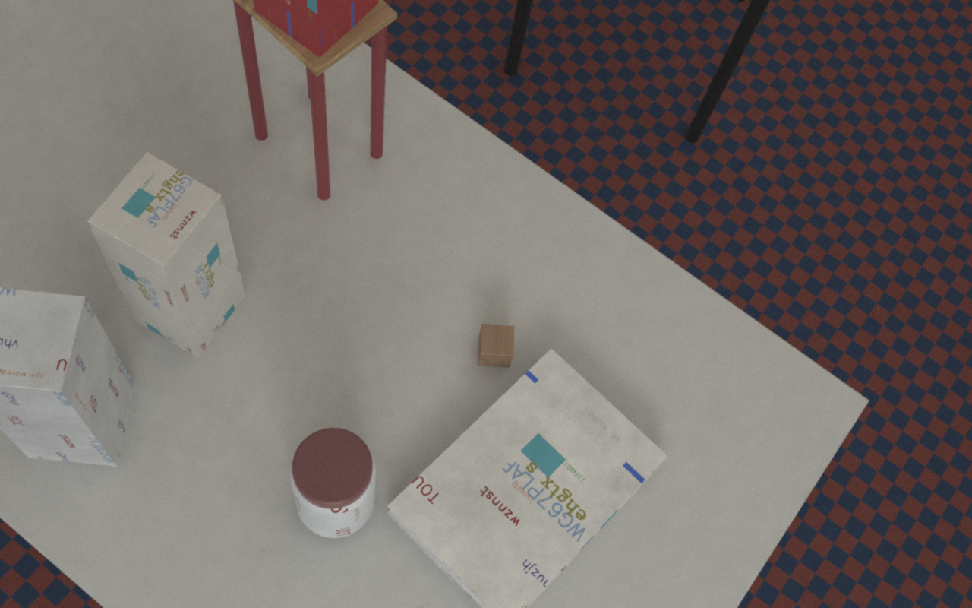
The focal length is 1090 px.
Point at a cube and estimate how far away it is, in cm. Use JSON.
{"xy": [496, 345], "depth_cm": 98.2}
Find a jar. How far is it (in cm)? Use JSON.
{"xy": [333, 482], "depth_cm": 83.3}
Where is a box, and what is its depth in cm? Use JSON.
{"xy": [60, 379], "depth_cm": 76.1}
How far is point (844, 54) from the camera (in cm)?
226.3
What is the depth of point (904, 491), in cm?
188.5
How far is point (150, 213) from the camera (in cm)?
82.3
